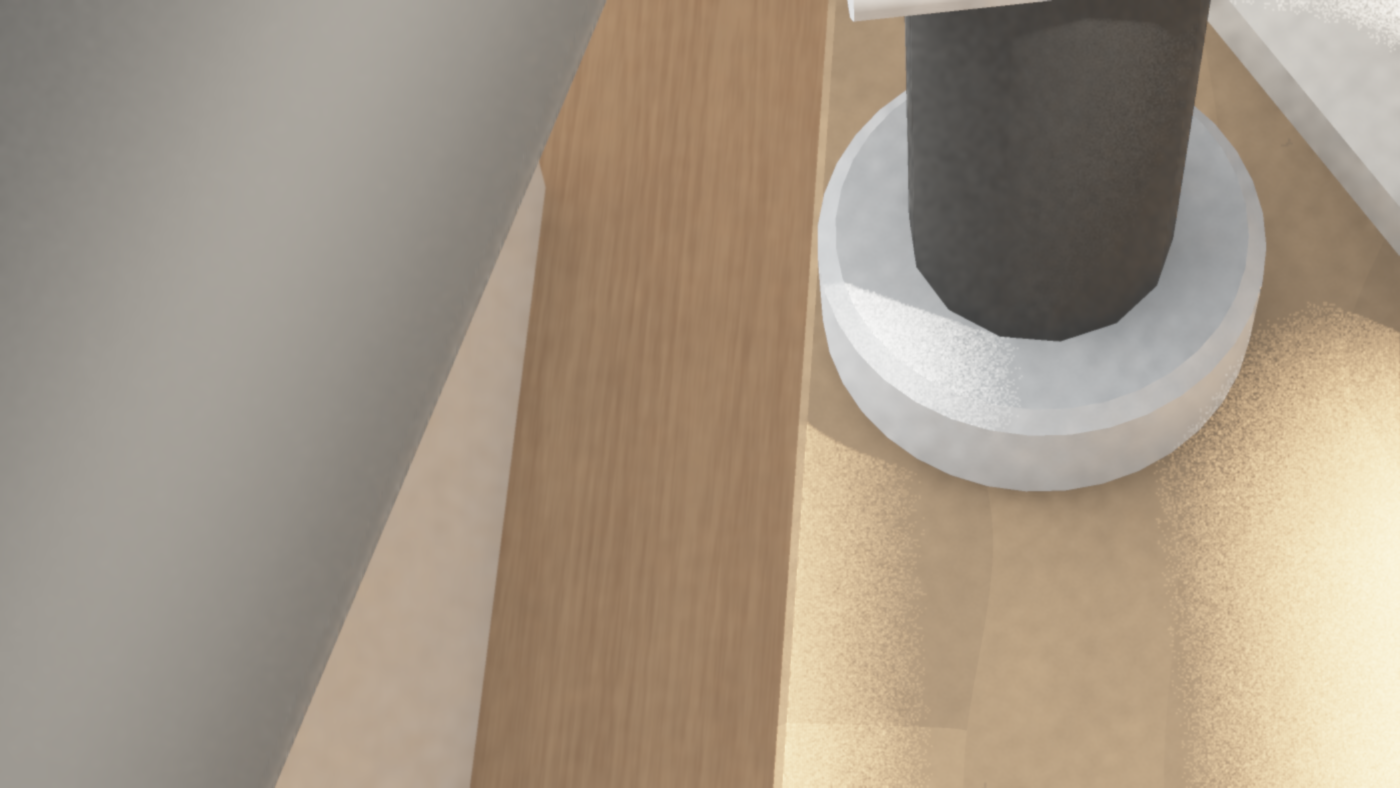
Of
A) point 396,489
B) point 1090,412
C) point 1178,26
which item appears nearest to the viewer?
point 396,489

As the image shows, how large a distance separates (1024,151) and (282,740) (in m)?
0.276

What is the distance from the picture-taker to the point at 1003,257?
1.656ft

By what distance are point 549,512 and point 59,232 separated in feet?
4.545

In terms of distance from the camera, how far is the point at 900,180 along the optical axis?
1.816 ft

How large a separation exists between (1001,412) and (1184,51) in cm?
9.8

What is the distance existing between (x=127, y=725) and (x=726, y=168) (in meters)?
1.496

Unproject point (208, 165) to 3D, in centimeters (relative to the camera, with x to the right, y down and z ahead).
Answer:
(-3.9, -1.8, 20.3)

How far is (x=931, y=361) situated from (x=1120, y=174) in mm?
70

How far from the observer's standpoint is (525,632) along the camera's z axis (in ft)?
5.076

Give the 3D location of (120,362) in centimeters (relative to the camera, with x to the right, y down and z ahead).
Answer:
(-4.6, -0.2, 20.1)

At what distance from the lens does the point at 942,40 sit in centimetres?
45.5

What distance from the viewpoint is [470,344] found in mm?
1464

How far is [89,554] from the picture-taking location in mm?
200

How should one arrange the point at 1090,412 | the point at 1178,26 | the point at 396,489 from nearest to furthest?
the point at 396,489 < the point at 1178,26 < the point at 1090,412

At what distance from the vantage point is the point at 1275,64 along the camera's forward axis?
1.920 ft

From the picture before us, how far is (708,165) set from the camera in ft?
5.546

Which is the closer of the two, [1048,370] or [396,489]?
[396,489]

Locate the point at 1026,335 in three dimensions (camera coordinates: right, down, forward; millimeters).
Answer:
(68, -12, 532)

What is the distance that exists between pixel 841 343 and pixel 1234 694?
111 millimetres

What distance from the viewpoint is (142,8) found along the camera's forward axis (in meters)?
0.203

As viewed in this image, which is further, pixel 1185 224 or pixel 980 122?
pixel 1185 224
